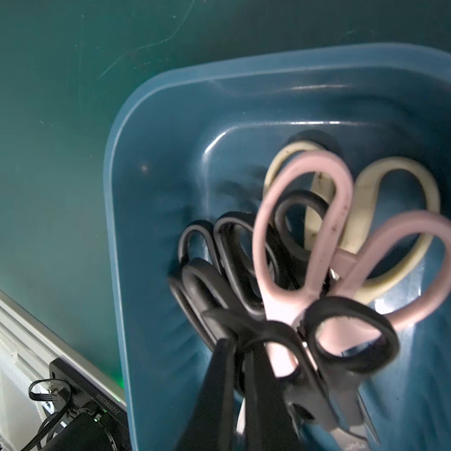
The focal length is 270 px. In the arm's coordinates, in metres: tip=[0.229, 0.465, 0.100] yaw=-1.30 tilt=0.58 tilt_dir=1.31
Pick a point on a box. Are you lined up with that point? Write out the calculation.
Box: pixel (128, 183)
Spot straight below the gripper: (269, 301)
Gap right in the image ≈ -0.069 m
Gap up in the image ≈ 0.053 m
Image right, in the arm's axes = (cos(yaw), sin(yaw)) = (cos(-1.30), sin(-1.30)) = (0.267, -0.964)
Image up, in the arm's axes = (-sin(yaw), cos(yaw)) = (0.964, 0.267)
Move = gap right × image right + gap up × image up = -0.069 × (0.267, -0.964) + 0.053 × (0.964, 0.267) = (0.033, 0.081) m
New position = tip + move = (0.229, 0.465) + (0.033, 0.081) = (0.262, 0.546) m
Distance to move = √(0.033² + 0.081²) = 0.087 m
Lined up (within 0.02 m)? 0.087 ≥ 0.02, so no
